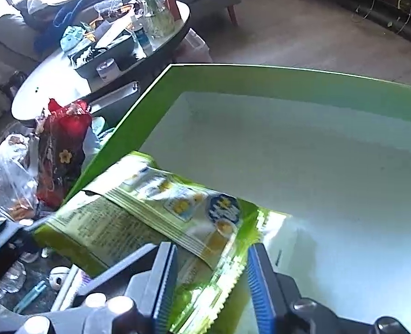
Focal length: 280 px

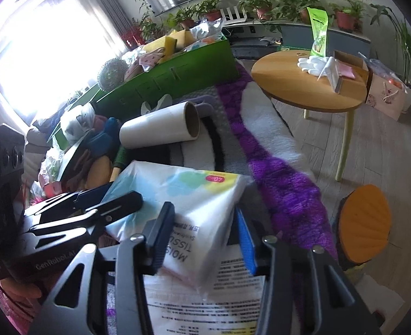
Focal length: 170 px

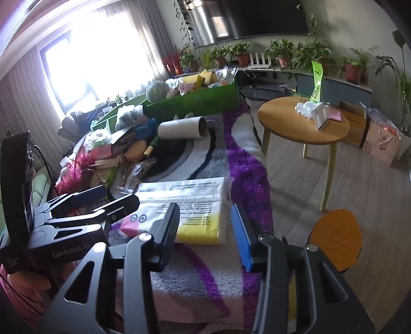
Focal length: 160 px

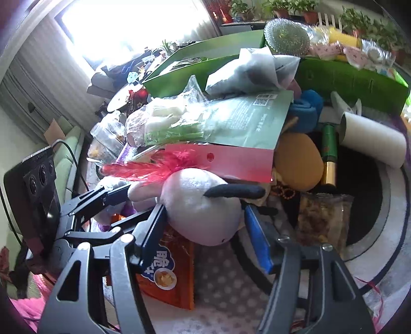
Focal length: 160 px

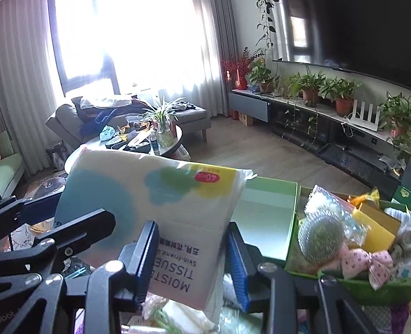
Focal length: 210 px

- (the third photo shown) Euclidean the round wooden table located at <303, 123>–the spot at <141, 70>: 2794 millimetres.
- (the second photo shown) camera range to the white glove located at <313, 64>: 333 millimetres.
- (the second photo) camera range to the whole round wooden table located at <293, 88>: 340 millimetres.
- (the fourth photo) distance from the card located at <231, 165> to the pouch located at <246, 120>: 45 millimetres.
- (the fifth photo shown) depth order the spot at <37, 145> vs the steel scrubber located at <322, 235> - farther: The spot at <37, 145>.
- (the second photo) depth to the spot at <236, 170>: 145 millimetres.
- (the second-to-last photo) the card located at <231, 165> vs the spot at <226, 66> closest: The card located at <231, 165>.
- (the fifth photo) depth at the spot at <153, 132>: 999 millimetres.
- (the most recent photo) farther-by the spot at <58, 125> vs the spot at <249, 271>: 1259 millimetres.
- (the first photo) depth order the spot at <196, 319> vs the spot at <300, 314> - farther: The spot at <196, 319>.
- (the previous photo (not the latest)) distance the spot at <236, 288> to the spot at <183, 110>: 197 millimetres.
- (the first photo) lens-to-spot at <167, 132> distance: 274 millimetres.
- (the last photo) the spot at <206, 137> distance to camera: 2188 millimetres.
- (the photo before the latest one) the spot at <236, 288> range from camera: 113 millimetres.
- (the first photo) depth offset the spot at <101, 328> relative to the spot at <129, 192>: -97 millimetres.
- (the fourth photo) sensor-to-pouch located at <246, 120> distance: 135 millimetres.
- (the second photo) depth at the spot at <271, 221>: 110 millimetres.
